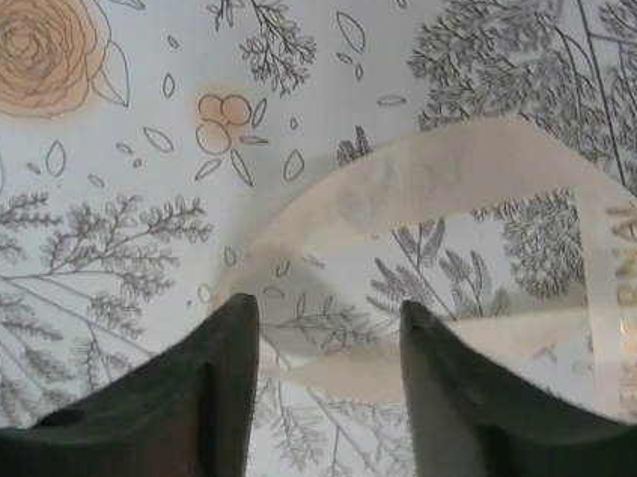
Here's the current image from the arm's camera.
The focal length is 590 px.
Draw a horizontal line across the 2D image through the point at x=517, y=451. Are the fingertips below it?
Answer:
no
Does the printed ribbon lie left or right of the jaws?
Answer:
right
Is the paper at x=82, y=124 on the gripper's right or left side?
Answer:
left
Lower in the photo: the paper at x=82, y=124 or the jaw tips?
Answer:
the jaw tips
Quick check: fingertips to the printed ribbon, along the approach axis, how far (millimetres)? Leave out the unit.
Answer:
42
